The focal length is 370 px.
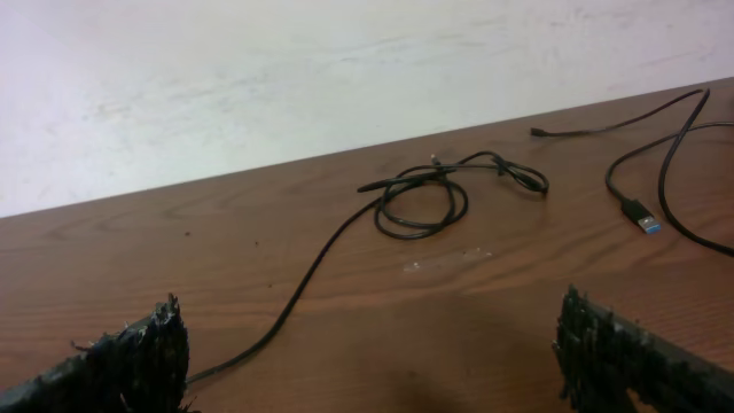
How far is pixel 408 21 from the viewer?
20.34 inches

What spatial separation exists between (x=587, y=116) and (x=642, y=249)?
301 mm

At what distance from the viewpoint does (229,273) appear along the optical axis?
0.405 m

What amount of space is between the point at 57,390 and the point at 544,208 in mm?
399

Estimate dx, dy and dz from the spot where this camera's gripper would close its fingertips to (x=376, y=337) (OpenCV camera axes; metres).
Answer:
(0.011, 0.071, 0.200)

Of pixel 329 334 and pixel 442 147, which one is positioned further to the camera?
pixel 442 147

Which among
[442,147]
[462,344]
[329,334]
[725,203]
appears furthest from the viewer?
[442,147]

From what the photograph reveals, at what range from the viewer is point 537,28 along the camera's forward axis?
524 millimetres

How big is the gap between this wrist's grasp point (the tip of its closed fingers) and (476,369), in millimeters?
194

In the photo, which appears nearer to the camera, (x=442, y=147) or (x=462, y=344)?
(x=462, y=344)

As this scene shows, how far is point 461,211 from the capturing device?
40.4 cm

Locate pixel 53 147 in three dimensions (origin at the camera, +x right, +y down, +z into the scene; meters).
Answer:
(-0.505, -0.093, 0.599)

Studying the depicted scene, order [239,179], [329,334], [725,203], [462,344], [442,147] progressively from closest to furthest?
[462,344], [329,334], [725,203], [442,147], [239,179]

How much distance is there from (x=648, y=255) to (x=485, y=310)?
0.473 feet

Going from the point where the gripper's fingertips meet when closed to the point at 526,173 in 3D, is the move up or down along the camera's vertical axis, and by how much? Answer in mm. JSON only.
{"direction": "up", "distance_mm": 72}

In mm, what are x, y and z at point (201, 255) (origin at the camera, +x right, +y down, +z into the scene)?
(-196, 61, 447)

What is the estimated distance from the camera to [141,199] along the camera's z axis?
62.0 centimetres

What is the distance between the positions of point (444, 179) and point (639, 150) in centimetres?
22.8

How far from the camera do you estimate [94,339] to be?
36.3 centimetres

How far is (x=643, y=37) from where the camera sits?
1.746 ft

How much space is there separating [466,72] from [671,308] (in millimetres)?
403

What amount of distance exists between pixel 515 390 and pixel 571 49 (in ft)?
1.652

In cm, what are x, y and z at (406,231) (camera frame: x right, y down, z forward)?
(4.6, 2.8, 40.1)

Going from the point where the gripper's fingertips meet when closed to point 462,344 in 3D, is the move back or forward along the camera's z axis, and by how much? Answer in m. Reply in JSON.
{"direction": "forward", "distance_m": 0.178}

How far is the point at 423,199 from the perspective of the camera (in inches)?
17.53

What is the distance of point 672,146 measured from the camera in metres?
0.432

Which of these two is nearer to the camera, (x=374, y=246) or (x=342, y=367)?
(x=342, y=367)
